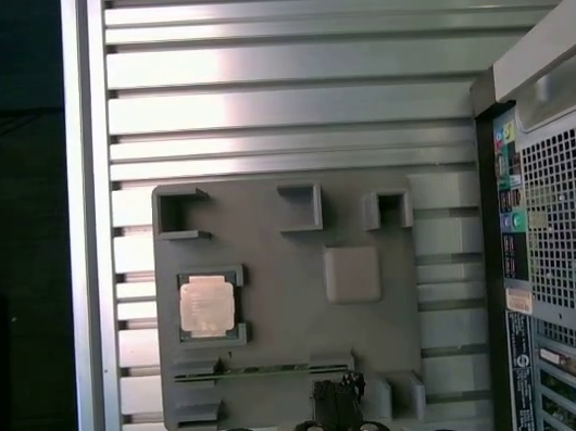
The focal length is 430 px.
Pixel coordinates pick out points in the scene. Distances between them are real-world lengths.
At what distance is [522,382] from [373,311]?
0.443 ft

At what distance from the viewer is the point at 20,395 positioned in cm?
119.1

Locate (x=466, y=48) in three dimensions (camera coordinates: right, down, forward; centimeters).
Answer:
(15.7, -14.7, 37.5)

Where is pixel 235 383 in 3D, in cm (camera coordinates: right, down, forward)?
(-4.4, 14.0, 35.5)

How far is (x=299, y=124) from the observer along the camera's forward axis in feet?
1.232

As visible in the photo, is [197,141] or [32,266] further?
[32,266]

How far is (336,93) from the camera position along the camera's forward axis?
1.234ft

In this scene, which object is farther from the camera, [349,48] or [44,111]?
[44,111]

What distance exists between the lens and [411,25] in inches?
14.88

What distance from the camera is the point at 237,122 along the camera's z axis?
377mm

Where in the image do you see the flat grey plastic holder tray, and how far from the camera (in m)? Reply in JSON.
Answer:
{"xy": [277, 292], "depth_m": 0.360}

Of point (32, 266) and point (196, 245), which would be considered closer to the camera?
point (196, 245)

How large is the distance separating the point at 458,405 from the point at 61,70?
4.332 ft

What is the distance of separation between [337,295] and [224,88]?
234 millimetres

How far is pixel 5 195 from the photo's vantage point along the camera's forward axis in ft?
4.046

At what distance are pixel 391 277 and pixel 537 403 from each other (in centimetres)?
15.6

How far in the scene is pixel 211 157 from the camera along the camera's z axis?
14.82 inches

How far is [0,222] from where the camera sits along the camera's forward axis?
4.031ft
